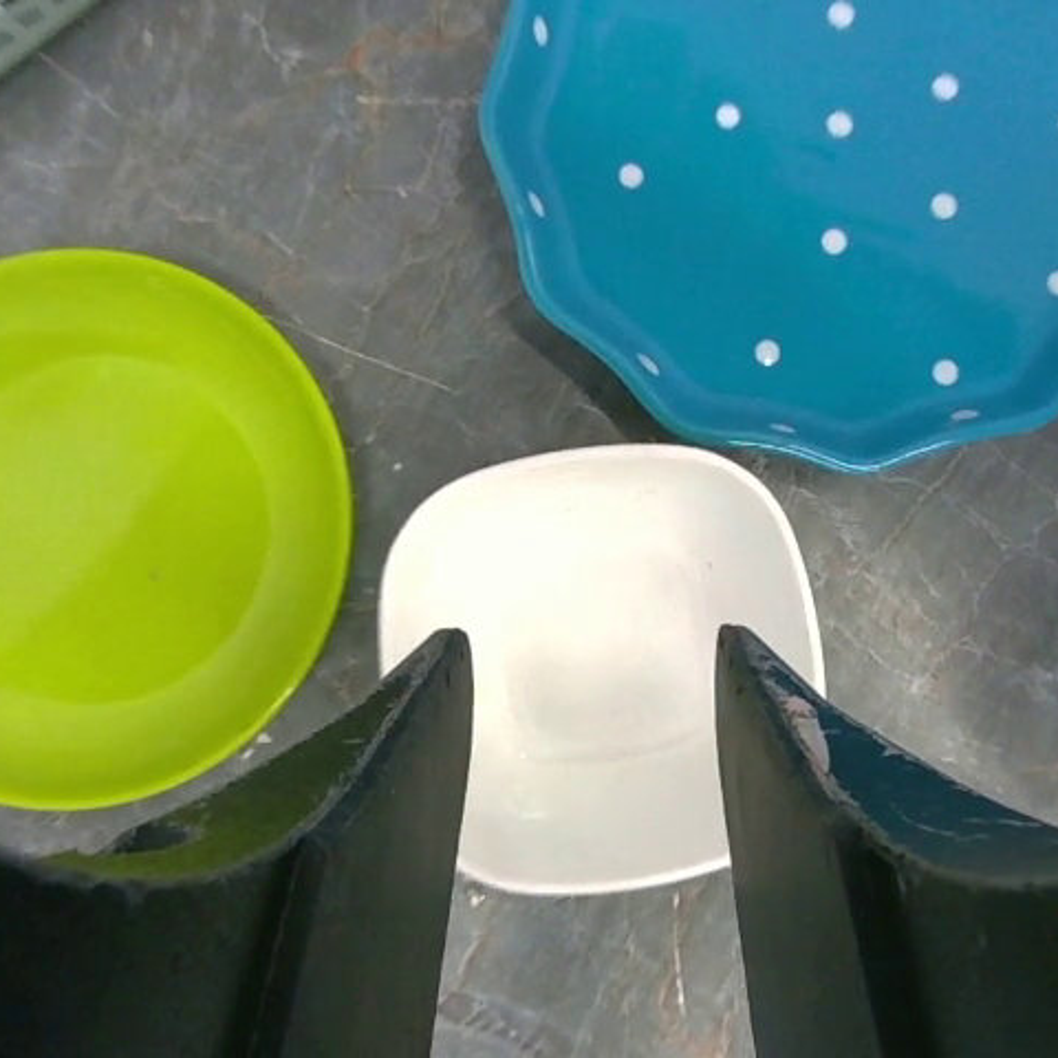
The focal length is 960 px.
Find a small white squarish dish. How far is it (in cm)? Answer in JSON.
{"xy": [591, 552], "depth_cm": 25.9}
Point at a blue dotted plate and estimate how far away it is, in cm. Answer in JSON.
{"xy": [845, 197], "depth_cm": 27.1}
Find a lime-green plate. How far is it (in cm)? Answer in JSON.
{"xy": [65, 523], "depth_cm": 26.5}
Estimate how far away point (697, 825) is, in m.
0.236
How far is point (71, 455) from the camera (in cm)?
26.6
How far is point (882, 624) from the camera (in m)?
0.273
